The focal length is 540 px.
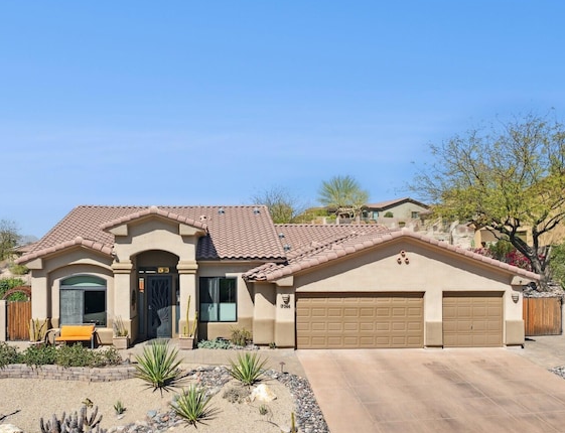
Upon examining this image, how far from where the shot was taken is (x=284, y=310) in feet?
64.1

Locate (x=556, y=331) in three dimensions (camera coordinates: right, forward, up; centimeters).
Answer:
(1139, 2275, -480)

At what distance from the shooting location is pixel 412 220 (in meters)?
59.4

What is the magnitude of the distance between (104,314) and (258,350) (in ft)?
19.9

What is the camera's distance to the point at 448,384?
16.1 m

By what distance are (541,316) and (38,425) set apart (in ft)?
62.9

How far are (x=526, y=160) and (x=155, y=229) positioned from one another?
20901 mm

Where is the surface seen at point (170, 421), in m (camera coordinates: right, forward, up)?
(-2.74, 13.24, -5.03)

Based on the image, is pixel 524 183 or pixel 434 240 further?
pixel 524 183

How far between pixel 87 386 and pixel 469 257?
45.1 ft

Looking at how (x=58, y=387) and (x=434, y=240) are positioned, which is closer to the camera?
(x=58, y=387)

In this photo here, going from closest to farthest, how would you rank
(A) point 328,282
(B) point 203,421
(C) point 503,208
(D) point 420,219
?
(B) point 203,421, (A) point 328,282, (C) point 503,208, (D) point 420,219

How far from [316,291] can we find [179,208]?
9819 millimetres

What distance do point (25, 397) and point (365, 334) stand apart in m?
11.3

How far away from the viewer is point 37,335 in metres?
19.9

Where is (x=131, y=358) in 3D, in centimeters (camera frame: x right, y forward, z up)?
(-497, 1773, -469)

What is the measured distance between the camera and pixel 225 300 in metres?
21.2

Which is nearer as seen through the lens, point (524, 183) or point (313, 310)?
point (313, 310)

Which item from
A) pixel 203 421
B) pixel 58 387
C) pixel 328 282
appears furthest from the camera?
pixel 328 282

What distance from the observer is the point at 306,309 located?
19.9 meters

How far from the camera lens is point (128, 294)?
19.9 m

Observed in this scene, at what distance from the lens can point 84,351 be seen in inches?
661

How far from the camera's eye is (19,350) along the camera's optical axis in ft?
62.2
